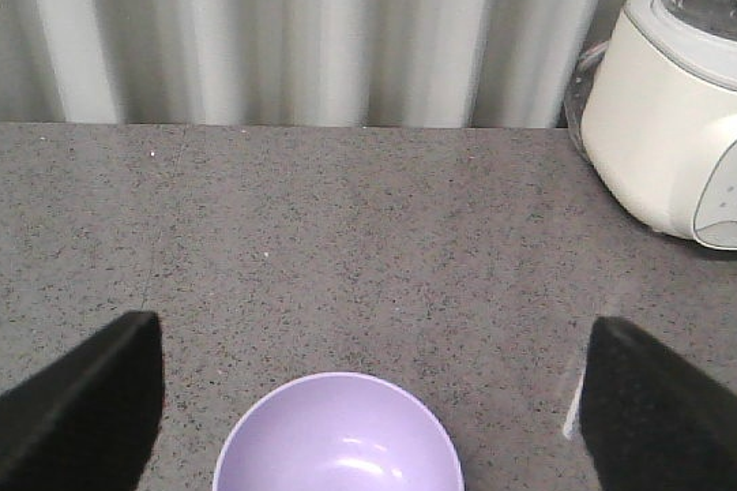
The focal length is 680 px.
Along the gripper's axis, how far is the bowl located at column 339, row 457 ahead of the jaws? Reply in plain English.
Roughly 22.9 centimetres ahead of the tips.
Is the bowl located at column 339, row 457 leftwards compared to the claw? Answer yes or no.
Yes
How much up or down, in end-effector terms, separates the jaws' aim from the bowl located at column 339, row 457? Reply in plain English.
You need 22.7 centimetres down.
